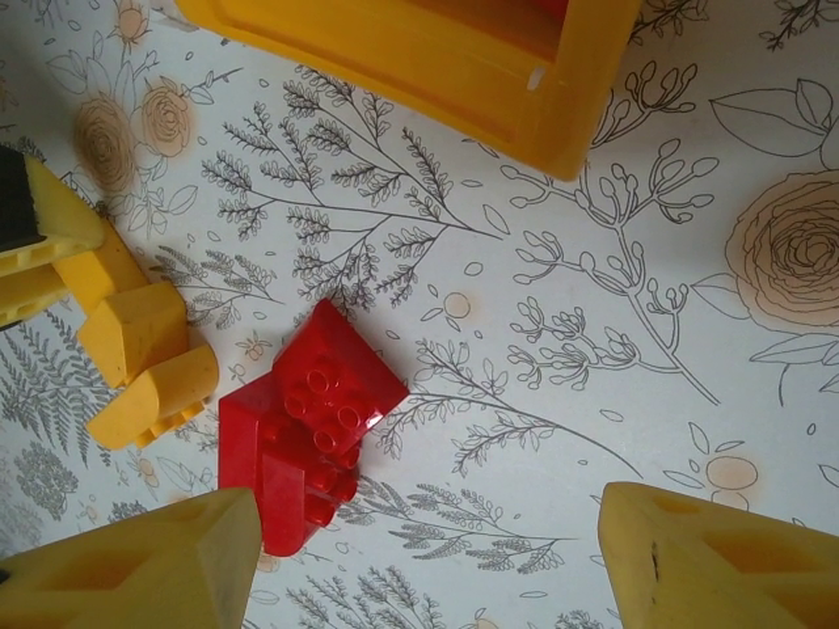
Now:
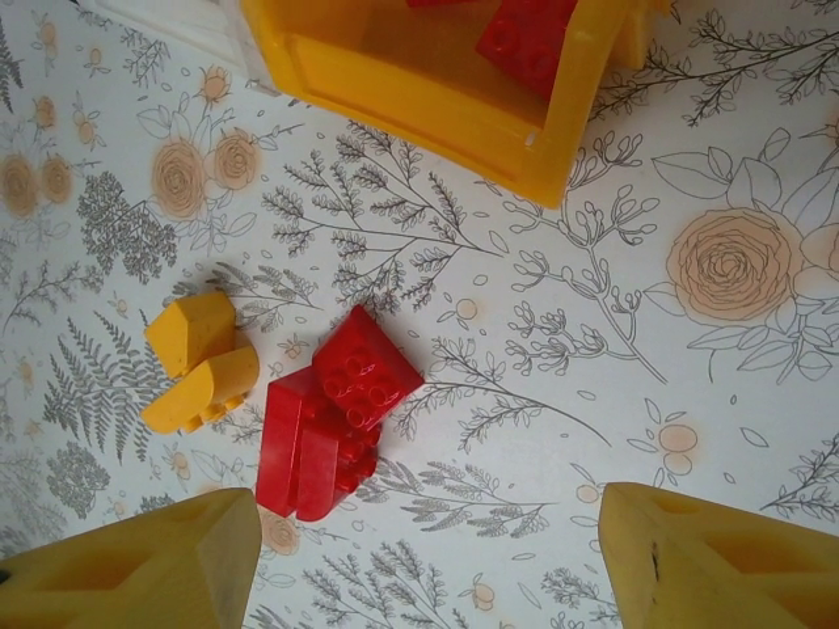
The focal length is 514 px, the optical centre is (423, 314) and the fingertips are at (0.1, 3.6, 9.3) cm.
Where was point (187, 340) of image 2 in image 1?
[123, 346]
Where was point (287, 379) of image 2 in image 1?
[243, 391]
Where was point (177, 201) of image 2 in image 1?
[106, 172]
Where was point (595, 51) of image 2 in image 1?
out of view
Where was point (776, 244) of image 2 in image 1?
out of view
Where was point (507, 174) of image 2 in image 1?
[503, 132]
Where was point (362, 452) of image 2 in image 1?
[336, 478]
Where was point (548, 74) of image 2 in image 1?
out of view
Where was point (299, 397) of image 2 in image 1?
[256, 416]
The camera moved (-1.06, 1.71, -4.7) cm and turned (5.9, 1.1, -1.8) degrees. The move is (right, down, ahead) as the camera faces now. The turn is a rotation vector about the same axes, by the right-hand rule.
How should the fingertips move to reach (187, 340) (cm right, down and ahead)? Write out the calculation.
Same point in image 1: (123, 346)
Lens distortion: small
Corrected for the turn = (123, 346) rotated by (-5.9, -1.1, 1.8) degrees = (105, 390)
Parallax in x = 105 - 187 = -82 px
Pixels from centre = 105 - 423 = -318 px
Depth = (focal length × move right - pixels from centre × move ahead) / parallax = (514 × (-1.06) - (-318) × (-4.7)) / (-82) = (-544.84 - 1494.6) / (-82) = -2039.44 / (-82) = 24.9 cm
Right of the camera = (x - centre x) × depth / focal length = (187 - 423) × 24.9 / 514 = -11.4 cm
Down from the camera = (y - centre y) × depth / focal length = (340 - 314) × 24.9 / 514 = 1.3 cm
Offset = (right, down, depth) - fingertips = (-11.4, 1.3, 24.9) - (0.1, 3.6, 9.3) = (-11.5, -2.3, 15.6) cm
Between the fingers? no
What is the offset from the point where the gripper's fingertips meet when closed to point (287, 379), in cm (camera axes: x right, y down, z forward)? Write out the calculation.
Same point in image 1: (243, 391)
Lens distortion: small
Corrected for the turn = (243, 391) rotated by (-5.9, -1.1, 1.8) degrees = (225, 441)
Parallax in x = 225 - 287 = -62 px
Pixels from centre = 225 - 423 = -198 px
Depth = (focal length × move right - pixels from centre × move ahead) / parallax = (514 × (-1.06) - (-198) × (-4.7)) / (-62) = (-544.84 - 930.6) / (-62) = -1475.44 / (-62) = 23.8 cm
Right of the camera = (x - centre x) × depth / focal length = (287 - 423) × 23.8 / 514 = -6.3 cm
Down from the camera = (y - centre y) × depth / focal length = (379 - 314) × 23.8 / 514 = 3.0 cm
Offset = (right, down, depth) - fingertips = (-6.3, 3.0, 23.8) - (0.1, 3.6, 9.3) = (-6.4, -0.6, 14.5) cm
Between the fingers? no
